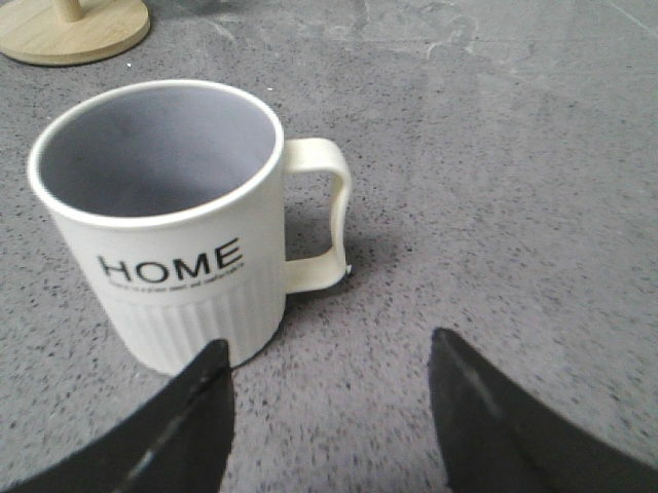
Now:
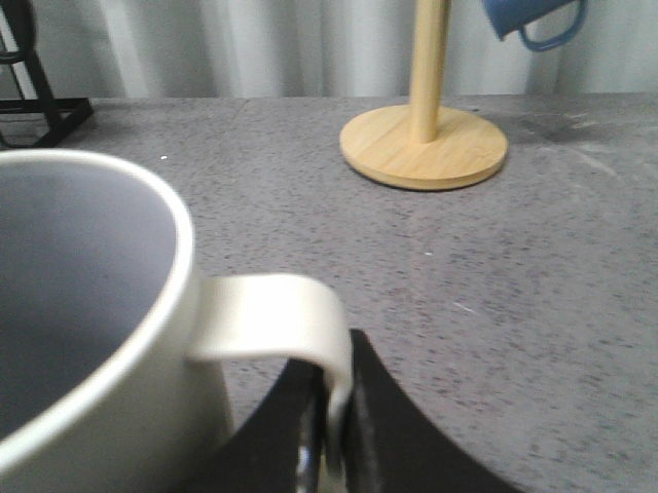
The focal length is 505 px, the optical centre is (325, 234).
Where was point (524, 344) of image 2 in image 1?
hidden
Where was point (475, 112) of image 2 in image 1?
out of view
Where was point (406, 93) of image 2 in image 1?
out of view
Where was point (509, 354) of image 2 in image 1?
hidden
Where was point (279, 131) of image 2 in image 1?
out of view
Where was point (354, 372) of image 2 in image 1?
on the gripper
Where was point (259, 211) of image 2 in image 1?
out of view
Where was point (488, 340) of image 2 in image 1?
hidden
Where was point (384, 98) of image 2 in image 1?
out of view
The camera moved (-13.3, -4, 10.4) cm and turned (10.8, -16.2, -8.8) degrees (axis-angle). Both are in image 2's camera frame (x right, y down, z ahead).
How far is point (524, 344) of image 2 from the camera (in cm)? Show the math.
Same point in image 1: hidden, so can't triangulate
Estimated depth ≈ 23.4 cm
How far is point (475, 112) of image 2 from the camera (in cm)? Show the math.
Same point in image 1: out of view, so can't triangulate
Estimated depth ≈ 46.4 cm
